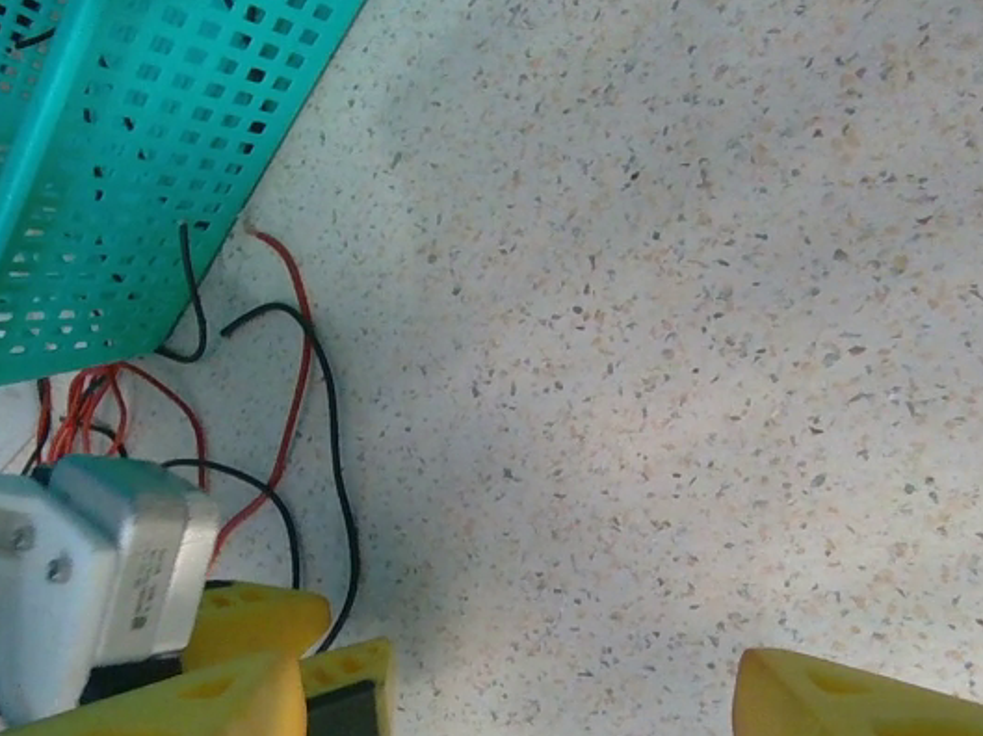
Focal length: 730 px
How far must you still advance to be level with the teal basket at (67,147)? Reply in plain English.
Depth-wise, along the approach, the teal basket lies in front of the fingers by 18.6 cm.

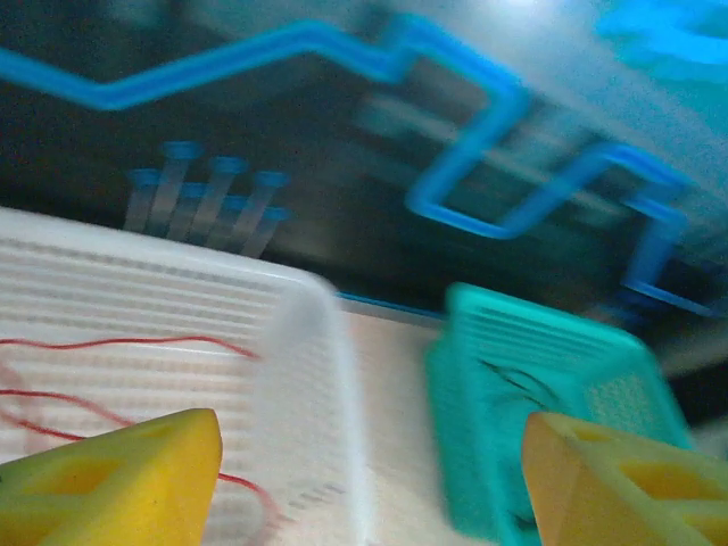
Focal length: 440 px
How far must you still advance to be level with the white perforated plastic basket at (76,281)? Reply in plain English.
Depth-wise, along the approach, the white perforated plastic basket lies in front of the fingers by 20.3 cm.

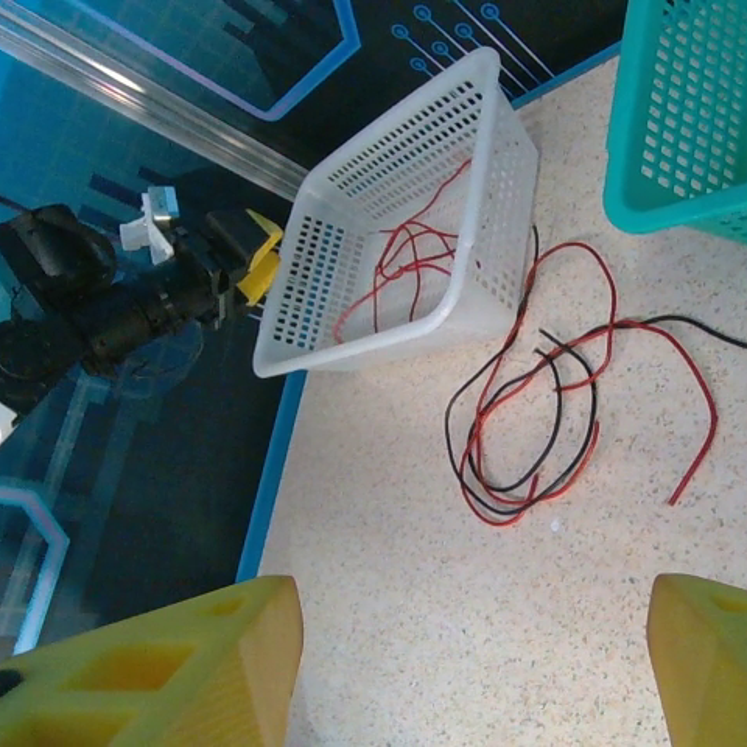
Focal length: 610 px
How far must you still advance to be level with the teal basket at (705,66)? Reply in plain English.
Depth-wise, along the approach, the teal basket lies in front of the fingers by 38.2 cm.

